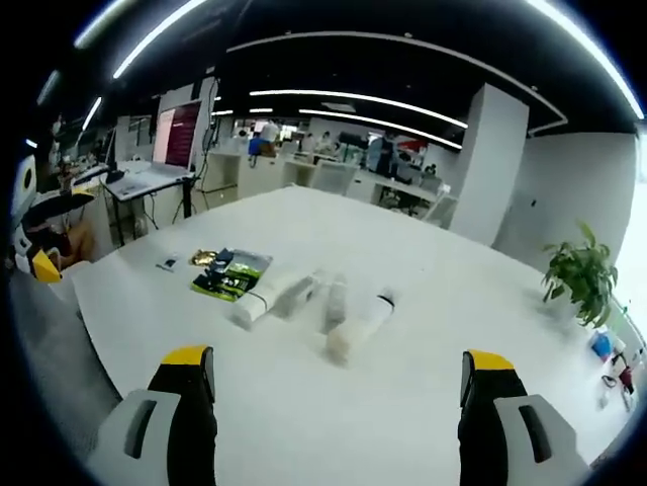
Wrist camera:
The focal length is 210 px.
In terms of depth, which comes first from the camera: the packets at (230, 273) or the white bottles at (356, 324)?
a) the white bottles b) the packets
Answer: a
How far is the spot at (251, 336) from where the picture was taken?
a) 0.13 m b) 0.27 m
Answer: b
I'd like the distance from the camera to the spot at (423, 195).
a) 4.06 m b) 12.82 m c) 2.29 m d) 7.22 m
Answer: c
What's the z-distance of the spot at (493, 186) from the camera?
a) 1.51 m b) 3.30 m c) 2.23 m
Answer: c
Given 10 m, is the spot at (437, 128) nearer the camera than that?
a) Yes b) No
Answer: a
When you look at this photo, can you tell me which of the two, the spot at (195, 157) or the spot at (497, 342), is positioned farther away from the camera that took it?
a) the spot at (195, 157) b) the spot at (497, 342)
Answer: a
